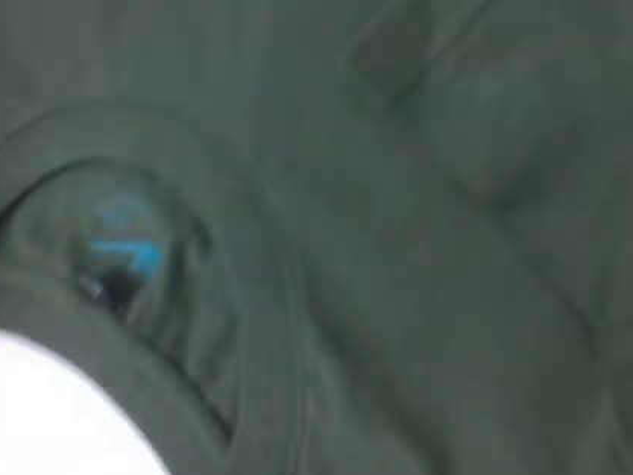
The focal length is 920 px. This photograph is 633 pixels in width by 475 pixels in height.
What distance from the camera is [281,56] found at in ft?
0.881

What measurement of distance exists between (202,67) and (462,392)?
0.127m

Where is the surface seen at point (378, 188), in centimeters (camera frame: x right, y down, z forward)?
(1.7, -1.3, 25.2)

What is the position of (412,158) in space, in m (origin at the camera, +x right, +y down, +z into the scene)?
(0.026, -0.021, 0.247)

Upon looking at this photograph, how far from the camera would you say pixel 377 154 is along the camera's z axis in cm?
25.2

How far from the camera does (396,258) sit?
0.248 metres

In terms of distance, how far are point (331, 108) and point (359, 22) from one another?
0.082ft

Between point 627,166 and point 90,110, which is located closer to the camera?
point 627,166

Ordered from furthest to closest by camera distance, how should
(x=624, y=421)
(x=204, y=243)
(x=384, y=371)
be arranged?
1. (x=204, y=243)
2. (x=384, y=371)
3. (x=624, y=421)

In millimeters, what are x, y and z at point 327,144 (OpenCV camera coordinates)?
(3, -26, 261)

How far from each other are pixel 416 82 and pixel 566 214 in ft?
0.176

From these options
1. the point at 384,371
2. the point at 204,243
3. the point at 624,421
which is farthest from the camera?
the point at 204,243

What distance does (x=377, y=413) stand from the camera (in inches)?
9.64

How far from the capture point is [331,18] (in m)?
0.259

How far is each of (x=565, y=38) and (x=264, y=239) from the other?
10.1 centimetres

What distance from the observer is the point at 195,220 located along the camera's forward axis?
0.938 ft

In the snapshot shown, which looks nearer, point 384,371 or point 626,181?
point 626,181

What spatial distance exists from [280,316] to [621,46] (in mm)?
117

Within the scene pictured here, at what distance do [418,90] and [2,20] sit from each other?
0.548 feet

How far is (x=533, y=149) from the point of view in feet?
0.749

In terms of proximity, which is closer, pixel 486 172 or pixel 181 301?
pixel 486 172

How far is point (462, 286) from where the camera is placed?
238 mm

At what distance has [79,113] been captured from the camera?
31.1cm
